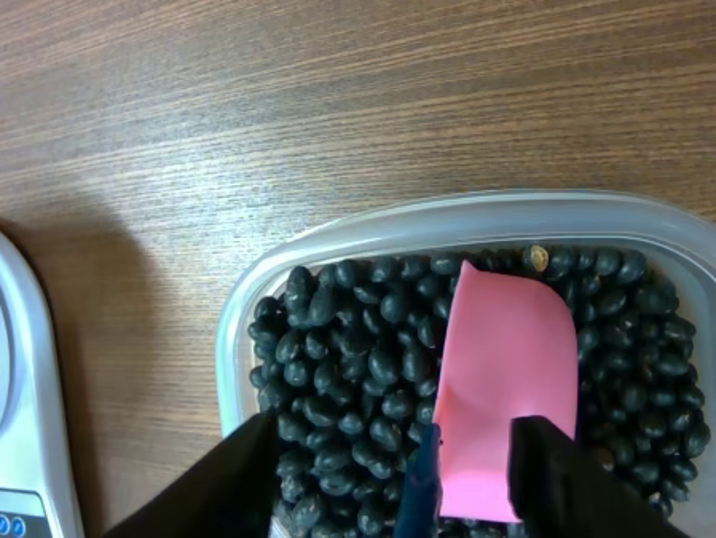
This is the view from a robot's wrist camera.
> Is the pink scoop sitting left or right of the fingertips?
right
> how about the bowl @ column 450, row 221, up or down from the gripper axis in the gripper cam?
up
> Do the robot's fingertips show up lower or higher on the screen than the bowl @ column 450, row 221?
lower
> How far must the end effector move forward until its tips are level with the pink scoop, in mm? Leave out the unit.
35
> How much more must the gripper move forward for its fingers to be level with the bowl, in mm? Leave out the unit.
59
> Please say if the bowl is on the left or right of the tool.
right
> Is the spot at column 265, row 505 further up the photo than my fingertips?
no
